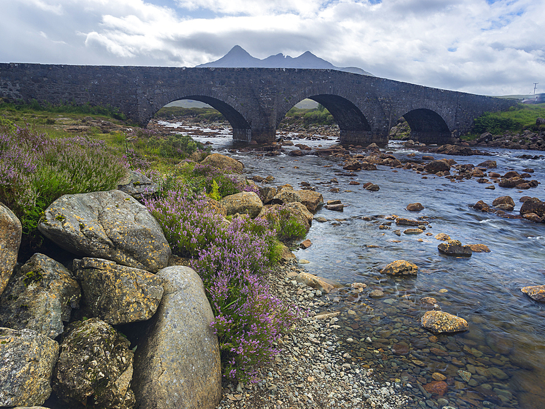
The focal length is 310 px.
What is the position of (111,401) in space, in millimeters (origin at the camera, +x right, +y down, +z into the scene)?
(-1272, 1563, 2557)

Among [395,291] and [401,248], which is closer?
[395,291]

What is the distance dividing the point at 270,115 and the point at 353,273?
2542cm

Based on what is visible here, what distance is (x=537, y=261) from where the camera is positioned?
7315 millimetres

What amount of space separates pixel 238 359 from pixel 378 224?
7257 millimetres

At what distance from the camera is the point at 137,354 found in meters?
2.96

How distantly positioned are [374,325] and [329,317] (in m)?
0.69

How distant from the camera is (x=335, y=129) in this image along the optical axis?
50757mm

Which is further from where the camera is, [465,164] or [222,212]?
[465,164]

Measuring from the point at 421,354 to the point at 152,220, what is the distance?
3.97 m

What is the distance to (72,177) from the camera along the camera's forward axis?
4232 mm

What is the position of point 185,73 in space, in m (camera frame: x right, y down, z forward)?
(-6.99, -10.62, 25.87)

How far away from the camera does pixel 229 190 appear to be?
952 cm

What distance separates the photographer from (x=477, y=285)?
600 cm

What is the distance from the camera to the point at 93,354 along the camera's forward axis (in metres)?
2.58

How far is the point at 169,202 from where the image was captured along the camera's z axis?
5511mm

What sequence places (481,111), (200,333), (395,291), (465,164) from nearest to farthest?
1. (200,333)
2. (395,291)
3. (465,164)
4. (481,111)

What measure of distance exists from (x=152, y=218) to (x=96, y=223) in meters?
0.90

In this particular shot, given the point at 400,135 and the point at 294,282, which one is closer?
the point at 294,282

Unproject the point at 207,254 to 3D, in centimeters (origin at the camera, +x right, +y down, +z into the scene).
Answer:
(-90, 70, 441)

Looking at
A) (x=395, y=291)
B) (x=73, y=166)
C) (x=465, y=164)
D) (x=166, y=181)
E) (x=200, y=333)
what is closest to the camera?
(x=200, y=333)

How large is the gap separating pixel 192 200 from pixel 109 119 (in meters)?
19.1

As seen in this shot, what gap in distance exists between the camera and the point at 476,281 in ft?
20.2
